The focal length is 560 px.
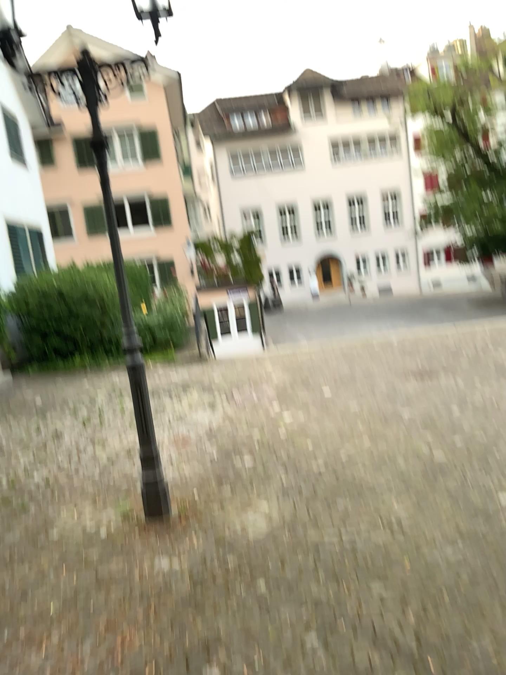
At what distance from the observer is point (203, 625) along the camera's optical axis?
8.57 feet

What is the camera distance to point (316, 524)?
3.62m

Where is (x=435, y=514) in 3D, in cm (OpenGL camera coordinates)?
(115, -114, -359)

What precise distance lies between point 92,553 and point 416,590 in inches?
78.4

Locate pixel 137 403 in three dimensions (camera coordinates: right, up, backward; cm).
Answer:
(-79, -46, -384)

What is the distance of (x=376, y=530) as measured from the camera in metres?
3.45

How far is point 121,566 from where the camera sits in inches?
131

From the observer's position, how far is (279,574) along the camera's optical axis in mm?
3006

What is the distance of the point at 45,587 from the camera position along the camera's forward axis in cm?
317

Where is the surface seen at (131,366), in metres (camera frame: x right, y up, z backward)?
(-0.80, -0.20, -3.70)

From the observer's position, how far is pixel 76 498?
182 inches

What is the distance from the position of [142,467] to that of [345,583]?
1.66 m

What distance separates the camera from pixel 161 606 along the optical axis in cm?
282

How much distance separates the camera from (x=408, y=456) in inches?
188
